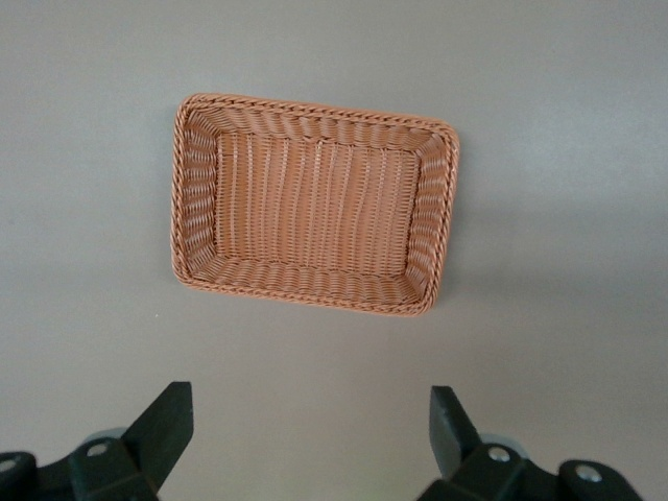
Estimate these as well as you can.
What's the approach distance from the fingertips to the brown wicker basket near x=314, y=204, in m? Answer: The remaining forward travel before the fingers are even with the brown wicker basket near x=314, y=204 is 0.402 metres.
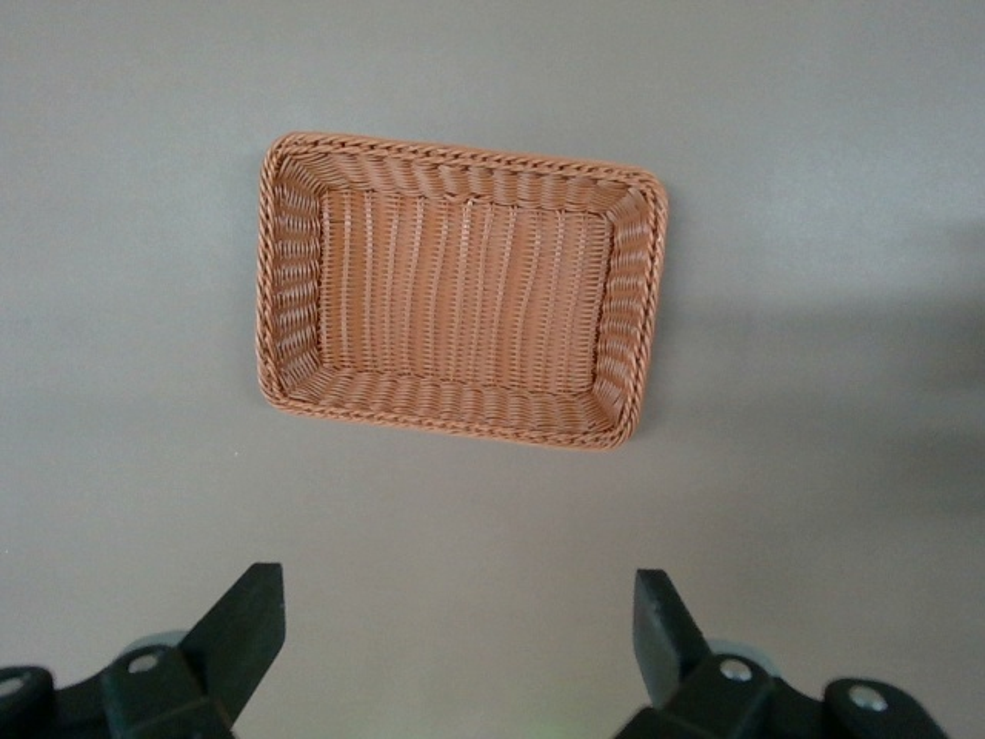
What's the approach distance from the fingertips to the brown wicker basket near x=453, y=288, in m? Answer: The remaining forward travel before the fingers are even with the brown wicker basket near x=453, y=288 is 0.418 metres.
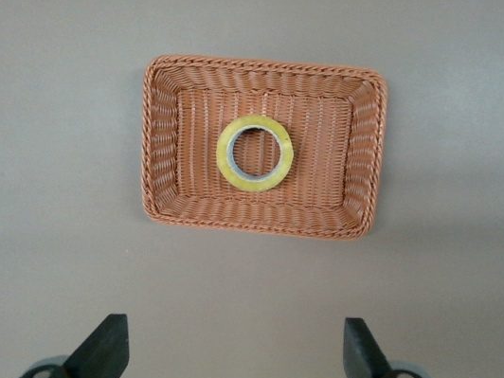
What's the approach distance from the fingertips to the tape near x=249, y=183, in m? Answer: The remaining forward travel before the fingers are even with the tape near x=249, y=183 is 0.389 metres.
